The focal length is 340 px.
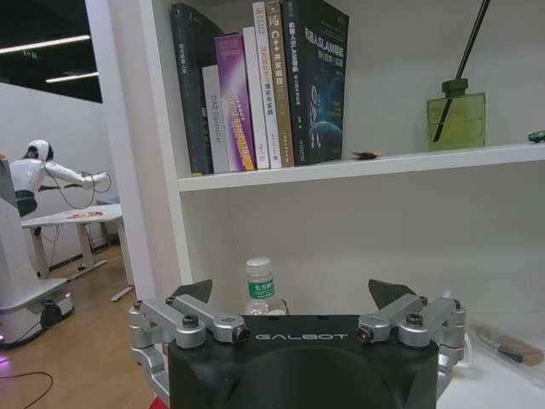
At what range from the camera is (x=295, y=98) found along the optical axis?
1.558 ft

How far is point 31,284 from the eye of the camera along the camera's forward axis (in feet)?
7.773

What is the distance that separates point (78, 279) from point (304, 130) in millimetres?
3723

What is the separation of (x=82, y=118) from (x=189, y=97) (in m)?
4.754

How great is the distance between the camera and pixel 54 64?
16.037ft

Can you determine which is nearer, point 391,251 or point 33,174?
point 391,251

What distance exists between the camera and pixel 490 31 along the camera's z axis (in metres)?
0.582

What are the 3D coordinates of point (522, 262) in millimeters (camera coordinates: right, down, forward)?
(484, 105, 643)

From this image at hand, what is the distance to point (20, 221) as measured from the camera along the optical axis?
7.622 feet

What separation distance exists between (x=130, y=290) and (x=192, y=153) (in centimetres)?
281.2

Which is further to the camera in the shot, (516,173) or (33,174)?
(33,174)

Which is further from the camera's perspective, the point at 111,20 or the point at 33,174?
the point at 33,174

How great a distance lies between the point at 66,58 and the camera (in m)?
4.901

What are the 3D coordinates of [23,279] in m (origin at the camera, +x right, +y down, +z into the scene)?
(-1.734, 0.501, 2.305)

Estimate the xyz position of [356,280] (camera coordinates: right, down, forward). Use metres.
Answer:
(0.174, 0.153, 0.700)

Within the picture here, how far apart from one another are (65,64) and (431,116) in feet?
19.158

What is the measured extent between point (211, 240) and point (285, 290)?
233 millimetres

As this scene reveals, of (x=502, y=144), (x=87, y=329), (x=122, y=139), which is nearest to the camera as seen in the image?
(x=502, y=144)

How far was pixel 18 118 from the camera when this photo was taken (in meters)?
3.600

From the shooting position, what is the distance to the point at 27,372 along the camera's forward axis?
1.915 metres

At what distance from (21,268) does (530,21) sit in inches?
113.80

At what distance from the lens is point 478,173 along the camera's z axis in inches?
24.60

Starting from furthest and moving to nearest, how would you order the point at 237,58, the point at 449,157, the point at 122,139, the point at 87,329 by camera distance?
the point at 87,329
the point at 122,139
the point at 237,58
the point at 449,157
